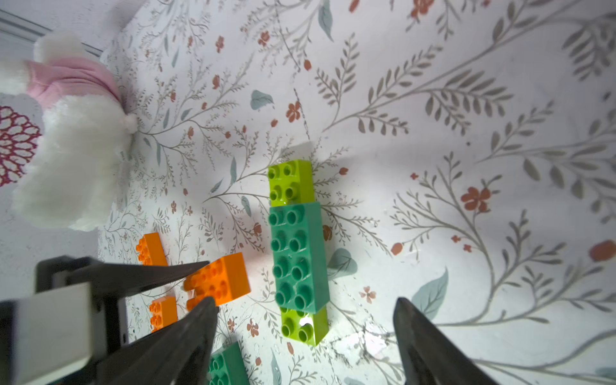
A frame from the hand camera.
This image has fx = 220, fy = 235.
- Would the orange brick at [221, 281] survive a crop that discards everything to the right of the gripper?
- Yes.
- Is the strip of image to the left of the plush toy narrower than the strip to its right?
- Yes.
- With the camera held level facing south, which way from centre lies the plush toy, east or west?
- East.
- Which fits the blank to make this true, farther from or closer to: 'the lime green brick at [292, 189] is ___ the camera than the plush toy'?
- Closer to.
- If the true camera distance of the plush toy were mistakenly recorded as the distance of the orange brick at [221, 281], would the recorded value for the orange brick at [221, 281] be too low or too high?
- Too high.
